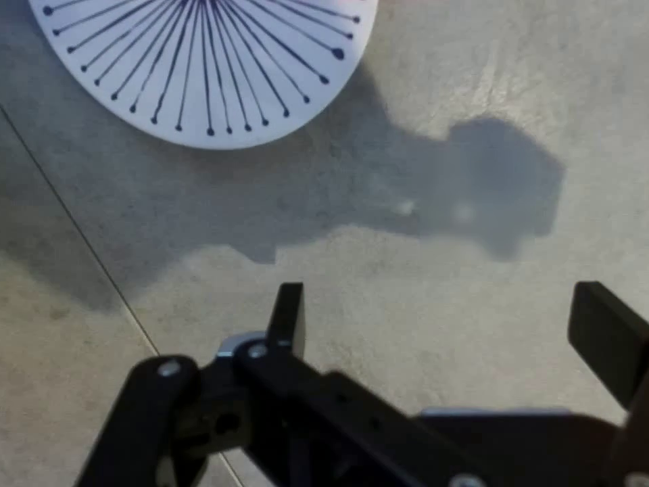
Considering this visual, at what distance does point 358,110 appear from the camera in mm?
169

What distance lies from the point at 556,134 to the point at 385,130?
60mm

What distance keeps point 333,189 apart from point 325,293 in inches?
1.76

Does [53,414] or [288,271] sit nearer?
[288,271]

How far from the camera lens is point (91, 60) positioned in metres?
0.16

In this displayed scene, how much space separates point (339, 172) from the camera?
178mm

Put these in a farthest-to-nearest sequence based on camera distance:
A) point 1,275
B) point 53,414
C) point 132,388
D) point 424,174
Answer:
point 53,414
point 1,275
point 424,174
point 132,388

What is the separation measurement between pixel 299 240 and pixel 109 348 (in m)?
0.10

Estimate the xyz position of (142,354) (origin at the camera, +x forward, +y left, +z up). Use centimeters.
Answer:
(21.5, 7.8, -4.7)

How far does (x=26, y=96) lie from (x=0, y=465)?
0.603 feet

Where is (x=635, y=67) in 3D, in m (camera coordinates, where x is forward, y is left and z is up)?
(0.161, -0.103, 0.058)

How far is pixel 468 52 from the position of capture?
0.524 feet

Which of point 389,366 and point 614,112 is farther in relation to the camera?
point 389,366

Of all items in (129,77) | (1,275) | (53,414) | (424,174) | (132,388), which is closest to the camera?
(132,388)

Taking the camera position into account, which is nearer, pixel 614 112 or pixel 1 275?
pixel 614 112

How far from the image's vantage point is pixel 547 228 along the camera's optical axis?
187 millimetres

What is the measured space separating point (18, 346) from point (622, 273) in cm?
25.1

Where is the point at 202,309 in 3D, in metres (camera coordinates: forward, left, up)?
(0.205, 0.050, -0.027)

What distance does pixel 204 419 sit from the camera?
0.11m

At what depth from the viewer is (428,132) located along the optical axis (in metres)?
0.17

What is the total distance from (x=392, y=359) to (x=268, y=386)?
0.12 meters

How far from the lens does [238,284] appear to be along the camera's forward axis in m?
0.20

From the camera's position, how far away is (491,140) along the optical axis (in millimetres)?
172
